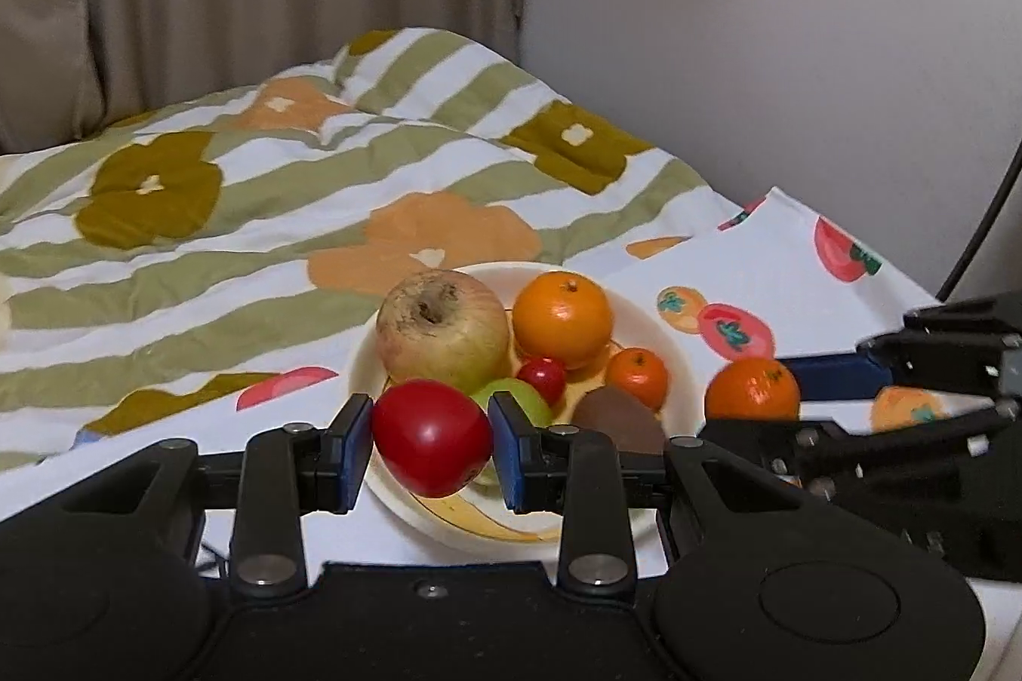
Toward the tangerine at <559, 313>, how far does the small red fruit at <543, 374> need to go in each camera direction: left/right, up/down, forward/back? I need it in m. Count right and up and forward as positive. [0.013, 0.031, 0.018]
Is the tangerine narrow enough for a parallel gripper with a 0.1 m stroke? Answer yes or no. yes
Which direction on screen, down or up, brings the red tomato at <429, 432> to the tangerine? up
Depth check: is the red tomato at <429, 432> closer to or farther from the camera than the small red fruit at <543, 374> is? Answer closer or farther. closer
